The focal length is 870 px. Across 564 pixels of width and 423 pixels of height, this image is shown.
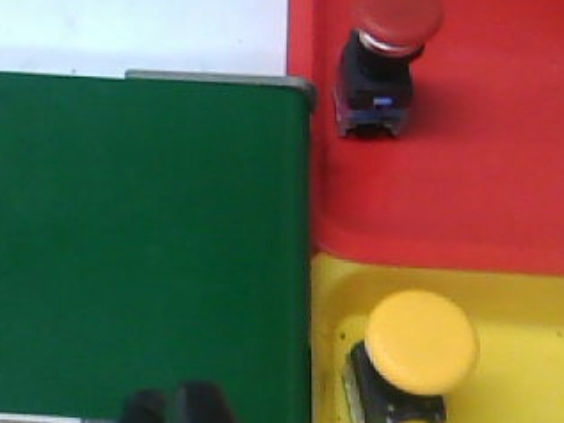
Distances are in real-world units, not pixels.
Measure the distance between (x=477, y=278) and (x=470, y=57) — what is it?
146mm

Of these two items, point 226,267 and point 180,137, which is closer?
point 226,267

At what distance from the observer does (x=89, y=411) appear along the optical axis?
0.945ft

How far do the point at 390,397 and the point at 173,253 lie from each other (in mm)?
96

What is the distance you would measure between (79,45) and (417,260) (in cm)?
21.1

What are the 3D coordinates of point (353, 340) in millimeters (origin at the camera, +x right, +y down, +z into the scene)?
(30, 55, 384)

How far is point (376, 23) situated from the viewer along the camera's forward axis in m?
0.38

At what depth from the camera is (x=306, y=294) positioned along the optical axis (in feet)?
1.06

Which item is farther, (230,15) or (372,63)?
(230,15)

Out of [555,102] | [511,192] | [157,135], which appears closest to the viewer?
[157,135]

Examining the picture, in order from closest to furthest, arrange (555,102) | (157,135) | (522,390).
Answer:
(157,135) < (522,390) < (555,102)

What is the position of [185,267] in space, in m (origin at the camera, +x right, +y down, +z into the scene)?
(-0.035, 0.021, 0.319)

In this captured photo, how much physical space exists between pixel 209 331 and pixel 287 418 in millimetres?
40

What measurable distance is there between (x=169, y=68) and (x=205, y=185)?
0.14 metres

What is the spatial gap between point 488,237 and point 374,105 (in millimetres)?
79

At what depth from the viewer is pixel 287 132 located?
354 millimetres

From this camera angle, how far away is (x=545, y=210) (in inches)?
16.80

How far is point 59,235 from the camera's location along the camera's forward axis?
319mm

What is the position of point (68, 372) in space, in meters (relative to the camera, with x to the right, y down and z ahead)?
(-0.073, 0.055, 0.294)

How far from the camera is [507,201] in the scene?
42.7 centimetres

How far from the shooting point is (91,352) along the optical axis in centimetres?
29.8

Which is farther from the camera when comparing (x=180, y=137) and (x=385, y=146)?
(x=385, y=146)

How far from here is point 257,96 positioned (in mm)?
361
